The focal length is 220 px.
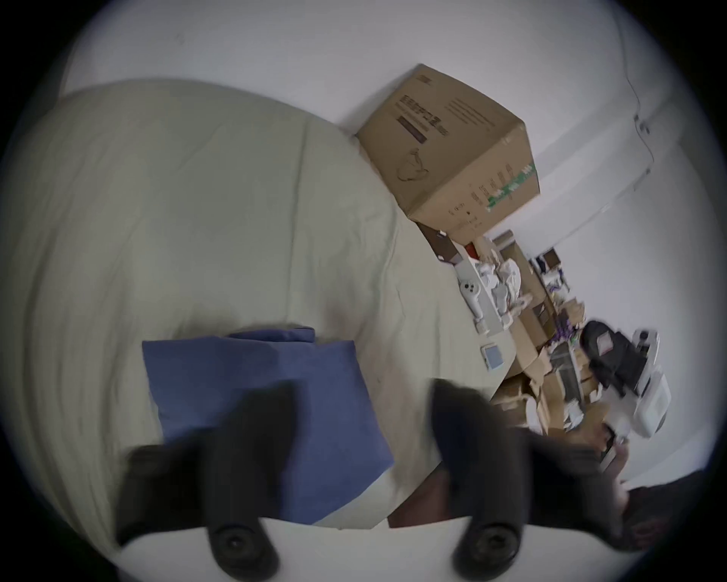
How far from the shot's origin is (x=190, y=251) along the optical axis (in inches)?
7.82

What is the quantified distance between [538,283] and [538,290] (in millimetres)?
55

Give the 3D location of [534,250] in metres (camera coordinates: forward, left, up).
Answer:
(2.084, -2.111, 0.509)

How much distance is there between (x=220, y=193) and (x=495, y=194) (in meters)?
0.84

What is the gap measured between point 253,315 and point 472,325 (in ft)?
1.92

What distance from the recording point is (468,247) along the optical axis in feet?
3.37

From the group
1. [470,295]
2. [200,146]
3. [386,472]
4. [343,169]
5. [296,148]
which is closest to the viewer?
[386,472]

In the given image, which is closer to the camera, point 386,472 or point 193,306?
point 193,306

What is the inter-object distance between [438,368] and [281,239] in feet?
1.18

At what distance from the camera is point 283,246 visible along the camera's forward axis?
29.4cm

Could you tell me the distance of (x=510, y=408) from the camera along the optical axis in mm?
843

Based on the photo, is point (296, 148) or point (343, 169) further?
point (343, 169)

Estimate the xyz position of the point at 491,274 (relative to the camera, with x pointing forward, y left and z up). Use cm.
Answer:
(73.2, -48.8, 6.7)

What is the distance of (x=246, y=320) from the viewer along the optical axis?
213 mm

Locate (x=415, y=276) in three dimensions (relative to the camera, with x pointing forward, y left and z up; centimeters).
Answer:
(49.5, -12.1, 3.7)

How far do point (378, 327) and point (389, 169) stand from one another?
662mm

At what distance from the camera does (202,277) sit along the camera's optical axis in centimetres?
19.8

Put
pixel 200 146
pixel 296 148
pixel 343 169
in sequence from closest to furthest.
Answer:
pixel 200 146
pixel 296 148
pixel 343 169

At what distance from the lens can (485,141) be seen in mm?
461

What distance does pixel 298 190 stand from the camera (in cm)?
37.6

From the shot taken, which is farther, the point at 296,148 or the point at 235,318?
the point at 296,148

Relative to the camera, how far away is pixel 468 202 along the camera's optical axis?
0.67m

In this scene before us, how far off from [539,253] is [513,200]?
2.00 m
